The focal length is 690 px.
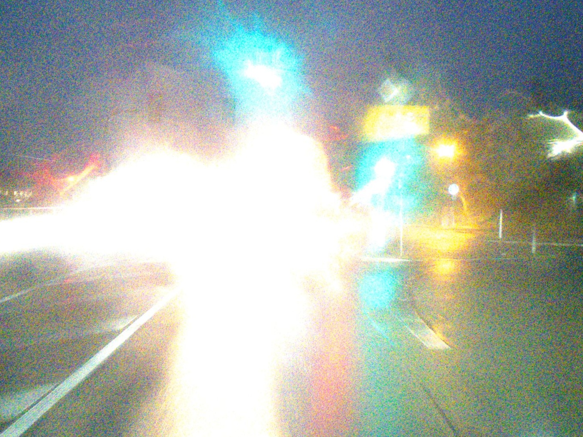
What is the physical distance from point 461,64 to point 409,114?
88.9 inches

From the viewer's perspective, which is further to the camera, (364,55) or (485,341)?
(364,55)

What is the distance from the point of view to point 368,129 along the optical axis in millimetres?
22842

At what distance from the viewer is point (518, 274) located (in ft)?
49.8

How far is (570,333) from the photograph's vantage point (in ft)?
26.5

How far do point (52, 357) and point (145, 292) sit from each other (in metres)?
4.63

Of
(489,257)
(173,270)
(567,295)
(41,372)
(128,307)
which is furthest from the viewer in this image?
(489,257)

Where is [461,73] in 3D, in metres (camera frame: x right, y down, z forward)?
(5.56, -4.53, 22.31)

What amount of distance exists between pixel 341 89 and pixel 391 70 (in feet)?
5.75

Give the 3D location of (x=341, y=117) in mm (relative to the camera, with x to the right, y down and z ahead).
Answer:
(1668, -3234, 22941)

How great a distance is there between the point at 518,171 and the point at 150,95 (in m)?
28.8

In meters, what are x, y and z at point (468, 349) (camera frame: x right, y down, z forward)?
(1.89, 1.33, 7.35)

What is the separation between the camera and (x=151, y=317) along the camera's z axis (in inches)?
360

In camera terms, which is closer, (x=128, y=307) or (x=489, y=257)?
(x=128, y=307)

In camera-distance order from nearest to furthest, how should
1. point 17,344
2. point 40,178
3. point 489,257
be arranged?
1. point 17,344
2. point 489,257
3. point 40,178

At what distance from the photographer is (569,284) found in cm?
1278

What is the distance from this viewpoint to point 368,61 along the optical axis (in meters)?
22.7

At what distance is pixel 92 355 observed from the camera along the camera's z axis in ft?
22.5

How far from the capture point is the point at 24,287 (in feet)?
38.2

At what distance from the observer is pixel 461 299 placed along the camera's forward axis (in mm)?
11141

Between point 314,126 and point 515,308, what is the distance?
1382cm

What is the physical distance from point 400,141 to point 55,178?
29439 mm

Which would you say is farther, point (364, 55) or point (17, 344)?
point (364, 55)
